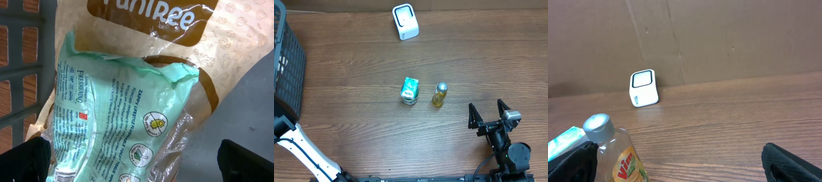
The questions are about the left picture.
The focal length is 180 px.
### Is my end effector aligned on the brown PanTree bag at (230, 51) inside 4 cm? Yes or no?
no

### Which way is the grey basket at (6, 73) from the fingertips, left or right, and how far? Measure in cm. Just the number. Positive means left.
+8.2

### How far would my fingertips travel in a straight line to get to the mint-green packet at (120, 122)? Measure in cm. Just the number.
1.5

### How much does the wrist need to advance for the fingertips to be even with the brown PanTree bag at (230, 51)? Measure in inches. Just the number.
1.1

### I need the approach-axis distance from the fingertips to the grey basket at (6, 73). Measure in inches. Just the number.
1.5

